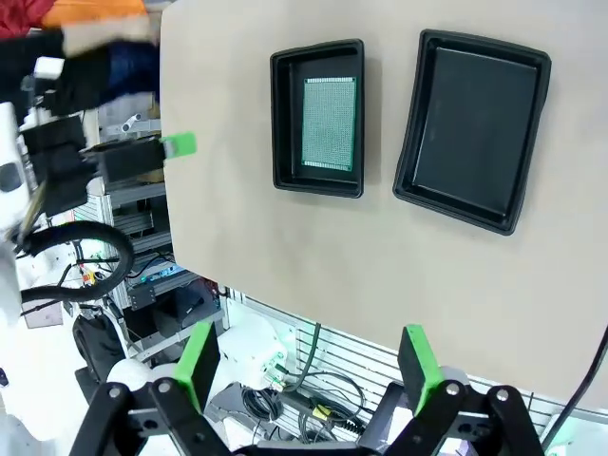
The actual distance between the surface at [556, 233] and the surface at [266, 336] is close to 65 centimeters.
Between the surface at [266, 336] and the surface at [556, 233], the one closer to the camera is the surface at [556, 233].
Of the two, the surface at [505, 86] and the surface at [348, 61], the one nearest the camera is the surface at [505, 86].
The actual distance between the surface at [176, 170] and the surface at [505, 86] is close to 61 centimeters.
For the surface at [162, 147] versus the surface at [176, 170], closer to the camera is the surface at [162, 147].
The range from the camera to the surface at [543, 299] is 31 centimeters.
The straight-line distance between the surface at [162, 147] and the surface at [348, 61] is 25 centimeters.
